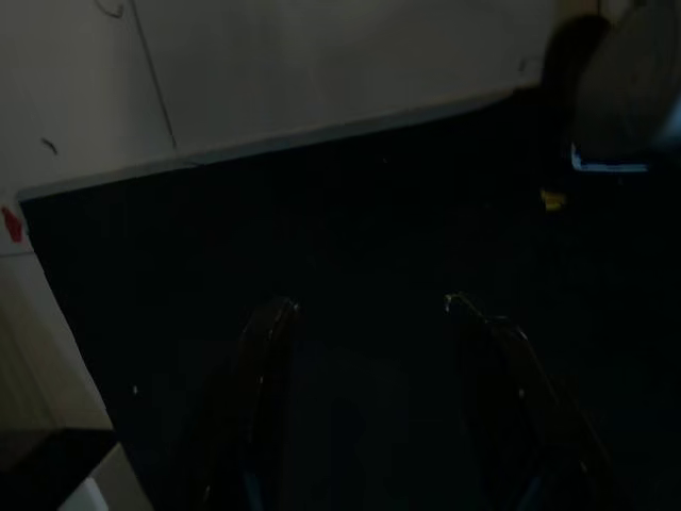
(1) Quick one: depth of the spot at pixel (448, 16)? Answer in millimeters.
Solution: I'd estimate 489 millimeters.
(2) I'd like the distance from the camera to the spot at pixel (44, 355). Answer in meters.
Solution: Estimated at 0.803 meters.
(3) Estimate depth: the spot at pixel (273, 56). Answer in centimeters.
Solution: Its depth is about 54.2 centimeters.
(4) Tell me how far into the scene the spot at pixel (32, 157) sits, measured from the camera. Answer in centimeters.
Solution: That's 65.3 centimeters.
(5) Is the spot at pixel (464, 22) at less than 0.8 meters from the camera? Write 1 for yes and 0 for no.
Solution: 1
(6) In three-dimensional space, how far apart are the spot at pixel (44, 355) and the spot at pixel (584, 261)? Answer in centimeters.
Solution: About 91.6 centimeters apart.
